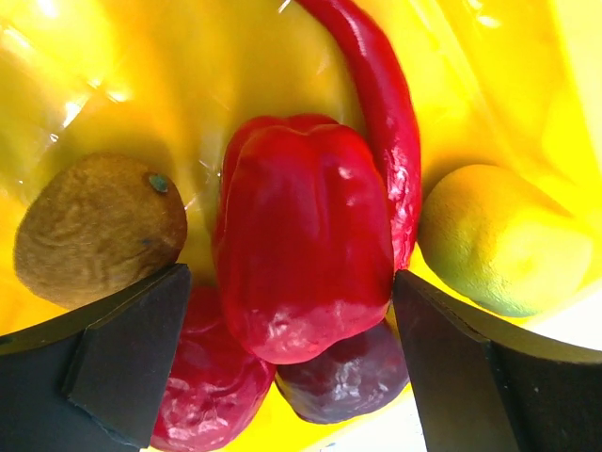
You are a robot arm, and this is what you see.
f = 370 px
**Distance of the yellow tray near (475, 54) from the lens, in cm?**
Approximately 15 cm.

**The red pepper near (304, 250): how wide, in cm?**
Approximately 6 cm.

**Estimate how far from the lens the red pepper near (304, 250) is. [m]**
Approximately 0.12 m.

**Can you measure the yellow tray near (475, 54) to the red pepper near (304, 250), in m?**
Approximately 0.11 m.

